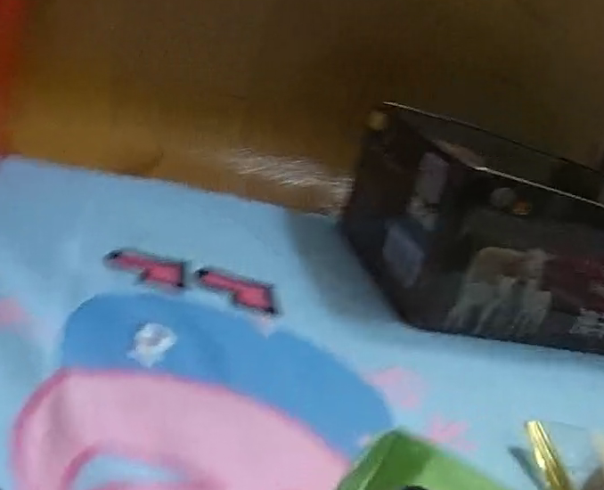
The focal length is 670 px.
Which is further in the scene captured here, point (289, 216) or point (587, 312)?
point (289, 216)

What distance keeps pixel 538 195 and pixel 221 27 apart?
217 millimetres

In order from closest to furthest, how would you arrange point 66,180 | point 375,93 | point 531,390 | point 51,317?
point 51,317 < point 531,390 < point 66,180 < point 375,93

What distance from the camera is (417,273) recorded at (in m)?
0.315

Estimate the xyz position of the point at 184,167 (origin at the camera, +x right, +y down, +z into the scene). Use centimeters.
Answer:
(-7.4, -5.0, 41.8)

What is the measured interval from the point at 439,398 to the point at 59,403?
15.4 cm

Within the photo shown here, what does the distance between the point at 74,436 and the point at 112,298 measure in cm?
8.4

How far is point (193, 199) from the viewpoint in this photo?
15.04 inches

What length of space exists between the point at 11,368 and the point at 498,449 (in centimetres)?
18.8

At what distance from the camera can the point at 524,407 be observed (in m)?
0.283

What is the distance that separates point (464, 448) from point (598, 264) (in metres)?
0.145

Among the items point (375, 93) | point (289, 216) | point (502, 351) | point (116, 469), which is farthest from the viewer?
point (375, 93)

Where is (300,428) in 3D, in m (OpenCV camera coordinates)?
(0.000, 0.064, 0.226)

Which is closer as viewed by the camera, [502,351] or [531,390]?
[531,390]

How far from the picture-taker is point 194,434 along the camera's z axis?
0.207 meters

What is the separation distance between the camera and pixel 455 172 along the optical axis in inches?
11.67

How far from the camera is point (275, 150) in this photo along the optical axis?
0.439 m

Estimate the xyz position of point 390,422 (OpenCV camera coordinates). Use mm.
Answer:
(35, 66, 245)

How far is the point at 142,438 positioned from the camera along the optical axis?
19.8 centimetres

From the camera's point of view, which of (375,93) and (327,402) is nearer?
(327,402)

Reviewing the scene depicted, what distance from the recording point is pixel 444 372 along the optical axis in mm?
289

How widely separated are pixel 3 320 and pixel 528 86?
0.378 m

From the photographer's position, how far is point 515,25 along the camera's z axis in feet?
1.380
